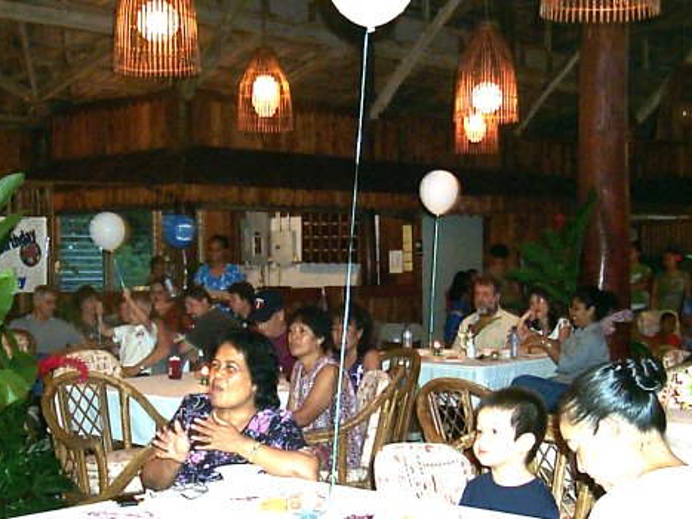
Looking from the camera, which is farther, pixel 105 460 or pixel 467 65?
pixel 467 65

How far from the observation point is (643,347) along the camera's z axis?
949 cm

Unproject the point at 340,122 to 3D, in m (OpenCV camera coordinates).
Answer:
(-0.08, -1.71, 14.12)

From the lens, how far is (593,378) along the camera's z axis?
2.66 metres

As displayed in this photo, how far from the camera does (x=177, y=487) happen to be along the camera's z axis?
3467 millimetres

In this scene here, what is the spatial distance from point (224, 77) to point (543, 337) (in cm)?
625

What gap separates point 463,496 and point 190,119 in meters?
9.51

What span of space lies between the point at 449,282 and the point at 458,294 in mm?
4615

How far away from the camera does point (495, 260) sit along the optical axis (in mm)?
11789

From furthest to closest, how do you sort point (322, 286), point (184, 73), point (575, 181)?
point (575, 181), point (322, 286), point (184, 73)

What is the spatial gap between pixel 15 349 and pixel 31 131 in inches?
380

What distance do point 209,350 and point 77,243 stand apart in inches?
393

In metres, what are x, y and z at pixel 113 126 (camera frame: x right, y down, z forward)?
(-2.69, -1.54, 12.94)

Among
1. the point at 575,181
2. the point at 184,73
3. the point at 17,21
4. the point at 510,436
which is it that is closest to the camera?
the point at 510,436

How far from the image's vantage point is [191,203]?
39.5 ft

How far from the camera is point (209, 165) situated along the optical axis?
12040 millimetres

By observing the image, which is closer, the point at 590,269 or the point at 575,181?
the point at 590,269

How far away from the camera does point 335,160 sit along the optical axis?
13.8 meters

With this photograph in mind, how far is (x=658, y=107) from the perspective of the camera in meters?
17.3

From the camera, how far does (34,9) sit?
10396mm

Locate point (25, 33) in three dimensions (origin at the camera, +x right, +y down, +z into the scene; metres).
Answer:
(-3.46, -2.44, 12.02)

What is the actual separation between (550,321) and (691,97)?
6.12 metres

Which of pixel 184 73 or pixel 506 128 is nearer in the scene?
pixel 184 73
